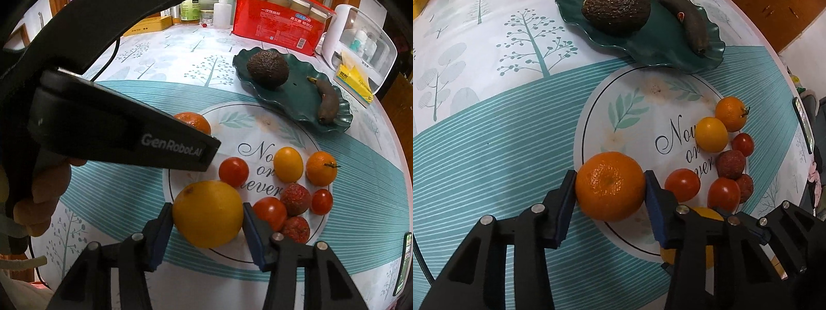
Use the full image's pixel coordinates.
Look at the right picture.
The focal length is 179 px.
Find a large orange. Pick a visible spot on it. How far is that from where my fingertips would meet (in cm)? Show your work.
Where the fingertips would meet: pixel (607, 176), depth ~ 13.1 cm
Large orange: pixel (611, 185), depth ~ 9.9 cm
Ahead = object depth - fingertip depth = 9.9 - 13.1 = -3.2 cm
Right of the fingertips ~ 0.2 cm
Down from the fingertips ~ -0.3 cm
Distance = sqrt(ahead**2 + right**2 + down**2) = sqrt((-3.2)**2 + 0.2**2 + (-0.3)**2) = 3.2 cm
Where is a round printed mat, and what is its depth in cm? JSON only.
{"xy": [628, 108], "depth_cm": 15.8}
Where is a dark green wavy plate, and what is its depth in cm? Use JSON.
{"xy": [655, 49], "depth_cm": 18.5}
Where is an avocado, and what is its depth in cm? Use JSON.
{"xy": [616, 8], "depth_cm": 13.6}
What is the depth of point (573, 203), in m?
0.101
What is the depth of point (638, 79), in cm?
17.1
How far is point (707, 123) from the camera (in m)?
0.142
